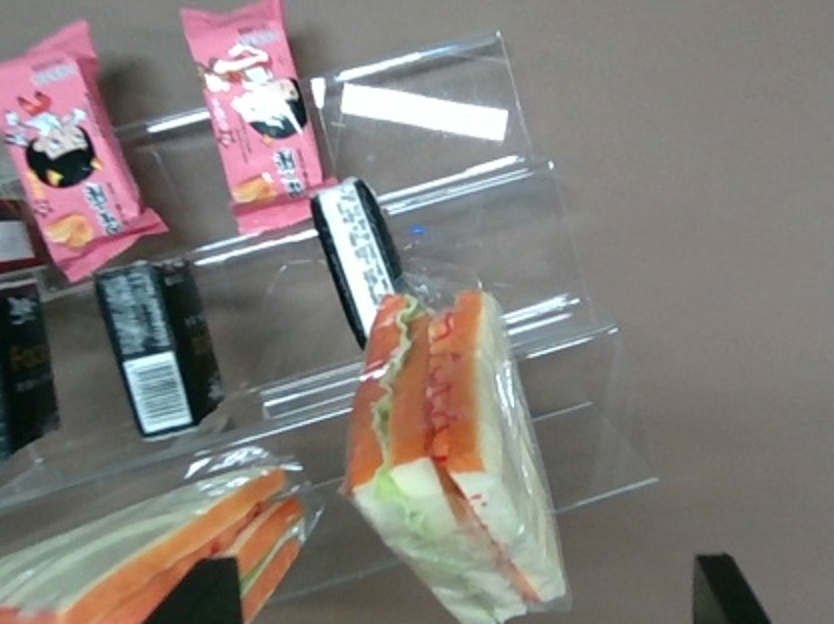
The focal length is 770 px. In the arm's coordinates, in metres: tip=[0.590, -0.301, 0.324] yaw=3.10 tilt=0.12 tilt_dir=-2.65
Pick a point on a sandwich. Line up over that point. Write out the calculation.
Sandwich: at (453, 447)
Where the gripper would land: (466, 464)
Error right in the image ≈ -0.004 m
Error up in the image ≈ 0.004 m
Image right, in the arm's axes = (cos(yaw), sin(yaw)) = (cos(3.10), sin(3.10)) = (-0.999, 0.042)
Image up, in the arm's axes = (-sin(yaw), cos(yaw)) = (-0.042, -0.999)
Move = error right * image right + error up * image up = -0.004 * (-0.999, 0.042) + 0.004 * (-0.042, -0.999) = (0.004, -0.004) m
Goal = tip + move = (0.590, -0.301) + (0.004, -0.004) = (0.594, -0.305) m
Length of the move = sqrt(0.004^2 + (-0.004)^2) = 0.006 m
Already lined up (within 0.02 m)? 0.006 < 0.02, so yes
